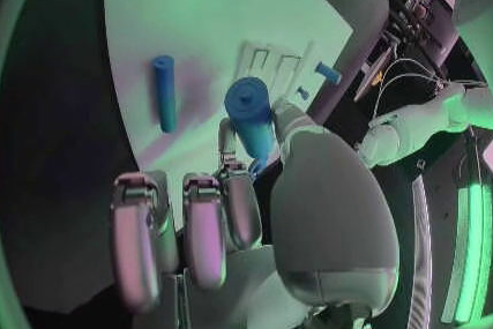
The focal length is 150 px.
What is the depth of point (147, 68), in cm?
8.1
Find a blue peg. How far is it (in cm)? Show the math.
Position in the image: (164, 90)
Edges: (162, 55), (166, 132)
Size in the image = sqrt((166 - 162)^2 + (132 - 55)^2) = 77 px
True size ≈ 4.8 cm
Depth = focal length * true size / size in the image = 150 * 4.8 / 77 = 9.4 cm
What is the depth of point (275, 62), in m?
0.152
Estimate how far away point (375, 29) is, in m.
0.369
